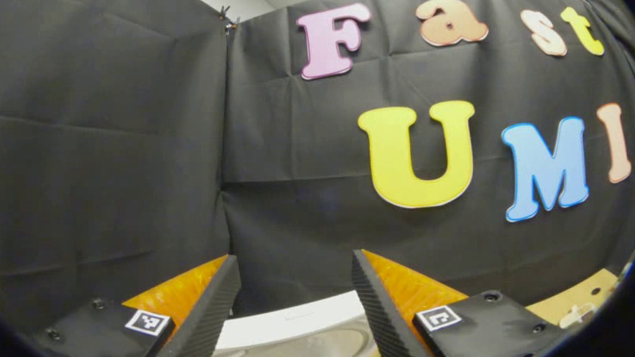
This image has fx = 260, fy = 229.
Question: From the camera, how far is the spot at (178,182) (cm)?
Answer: 74.4 cm

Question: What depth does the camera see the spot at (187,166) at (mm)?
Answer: 779 mm

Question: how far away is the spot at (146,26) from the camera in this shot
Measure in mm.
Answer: 569 mm

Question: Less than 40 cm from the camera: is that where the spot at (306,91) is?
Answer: No

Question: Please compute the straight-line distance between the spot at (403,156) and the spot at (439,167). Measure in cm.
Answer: 11.7 cm

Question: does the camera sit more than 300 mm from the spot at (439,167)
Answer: Yes

